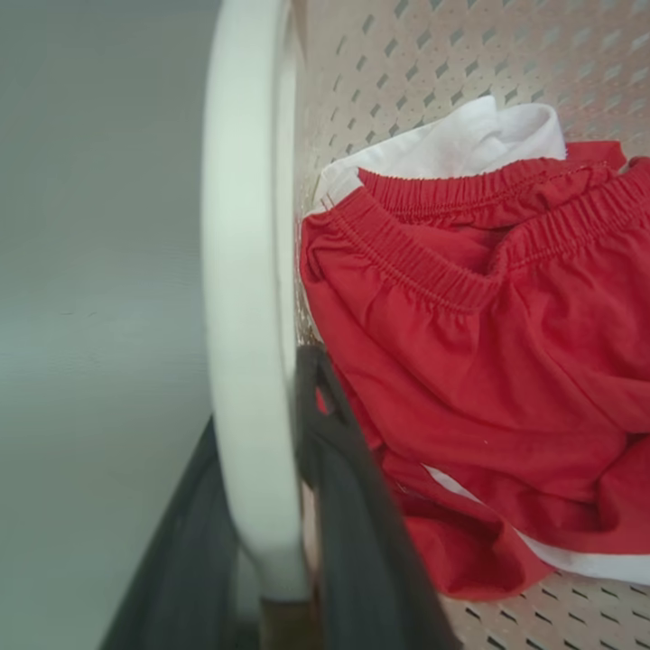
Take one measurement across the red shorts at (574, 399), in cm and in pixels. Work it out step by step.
Actual size ≈ 16.7 cm
Opposite edges: (574, 143), (574, 573)
Apparent size = 573 - 143 = 430 px
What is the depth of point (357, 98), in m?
0.16
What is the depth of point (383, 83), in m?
0.15
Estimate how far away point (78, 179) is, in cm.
35.3
